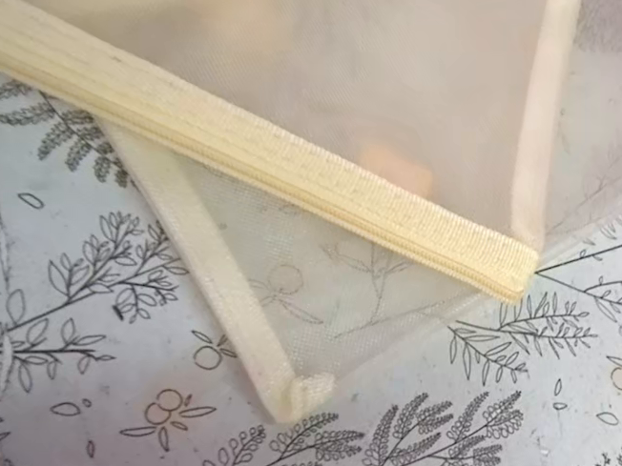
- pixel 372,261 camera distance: 186 mm.
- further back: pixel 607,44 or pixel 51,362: Pixel 607,44.
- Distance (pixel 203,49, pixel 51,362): 86 mm.
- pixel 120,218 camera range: 180 mm.
